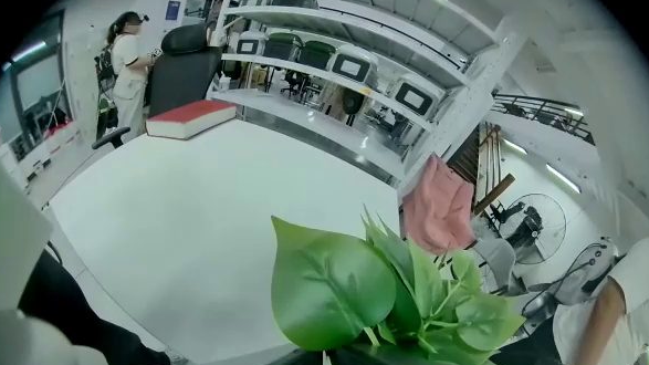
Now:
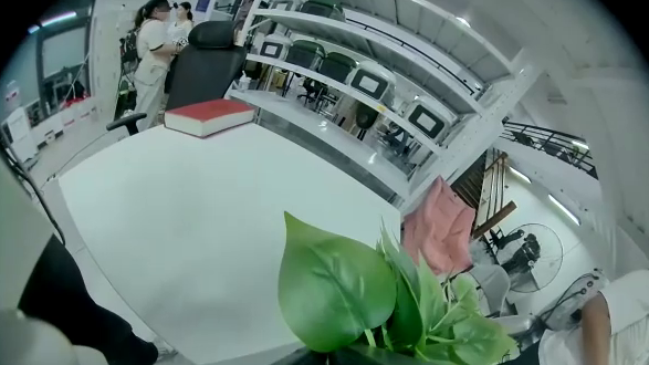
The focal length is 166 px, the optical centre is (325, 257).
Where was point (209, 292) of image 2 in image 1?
[207, 293]
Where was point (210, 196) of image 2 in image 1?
[199, 197]
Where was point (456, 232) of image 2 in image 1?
[456, 209]
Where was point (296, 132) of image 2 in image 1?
[283, 125]
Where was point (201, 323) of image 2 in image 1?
[203, 325]
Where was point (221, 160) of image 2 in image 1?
[207, 160]
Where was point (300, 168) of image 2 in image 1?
[289, 158]
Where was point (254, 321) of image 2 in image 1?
[256, 317]
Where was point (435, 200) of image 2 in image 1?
[431, 179]
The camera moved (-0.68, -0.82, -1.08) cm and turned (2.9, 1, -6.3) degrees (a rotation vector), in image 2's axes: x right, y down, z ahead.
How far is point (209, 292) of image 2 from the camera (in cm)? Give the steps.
Same point in image 1: (207, 293)
Lens distortion: too large to triangulate
Estimated depth ~ 19.7 cm
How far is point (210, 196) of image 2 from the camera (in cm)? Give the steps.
Same point in image 1: (199, 197)
Lens distortion: too large to triangulate
Estimated depth ~ 26.8 cm
